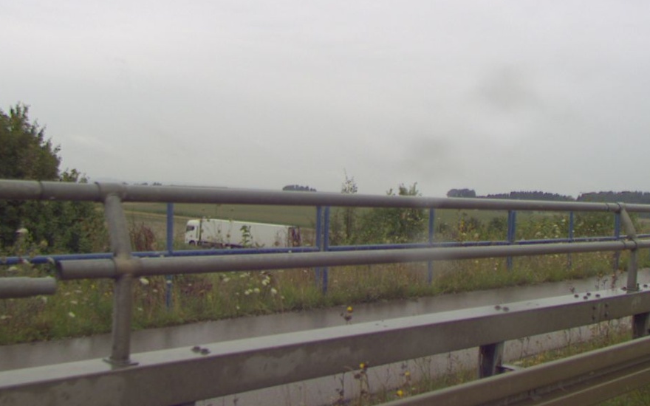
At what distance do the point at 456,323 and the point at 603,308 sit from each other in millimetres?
2410

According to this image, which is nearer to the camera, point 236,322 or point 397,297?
point 236,322

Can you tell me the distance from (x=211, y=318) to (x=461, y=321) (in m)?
2.44

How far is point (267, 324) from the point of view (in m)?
6.97

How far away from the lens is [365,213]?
809 inches

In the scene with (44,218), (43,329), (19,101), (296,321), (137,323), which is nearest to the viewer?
(43,329)

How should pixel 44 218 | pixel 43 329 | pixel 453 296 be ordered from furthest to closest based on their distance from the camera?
pixel 44 218
pixel 453 296
pixel 43 329

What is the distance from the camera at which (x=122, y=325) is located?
6266 mm

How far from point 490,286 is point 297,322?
418cm

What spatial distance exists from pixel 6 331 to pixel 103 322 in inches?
32.1

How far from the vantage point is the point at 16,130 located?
2473cm

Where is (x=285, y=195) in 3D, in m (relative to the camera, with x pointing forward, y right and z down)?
(7.89, -0.43, -0.07)

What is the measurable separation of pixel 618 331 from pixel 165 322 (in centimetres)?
402

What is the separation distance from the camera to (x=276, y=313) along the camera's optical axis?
7.46 m

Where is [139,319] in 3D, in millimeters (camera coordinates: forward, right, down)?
(6472, -1659, 1005)

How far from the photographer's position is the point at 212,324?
6.69 metres

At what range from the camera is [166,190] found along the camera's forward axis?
6849 mm

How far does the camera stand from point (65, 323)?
19.6 ft

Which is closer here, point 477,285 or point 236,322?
point 236,322

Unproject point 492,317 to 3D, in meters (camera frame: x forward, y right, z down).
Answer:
(7.55, 1.70, 1.13)

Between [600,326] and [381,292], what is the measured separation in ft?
9.56

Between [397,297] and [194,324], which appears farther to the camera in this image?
[397,297]

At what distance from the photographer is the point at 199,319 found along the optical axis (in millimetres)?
6900
